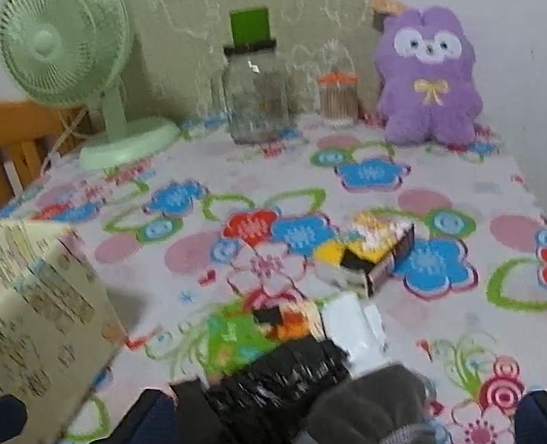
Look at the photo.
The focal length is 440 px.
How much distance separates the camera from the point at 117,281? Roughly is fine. 37 cm
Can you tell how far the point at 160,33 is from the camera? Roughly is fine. 69 cm
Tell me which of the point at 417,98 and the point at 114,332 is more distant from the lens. the point at 417,98
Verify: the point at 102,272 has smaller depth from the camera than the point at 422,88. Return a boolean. true
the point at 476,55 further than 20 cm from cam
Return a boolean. true
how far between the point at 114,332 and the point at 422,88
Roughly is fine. 45 cm
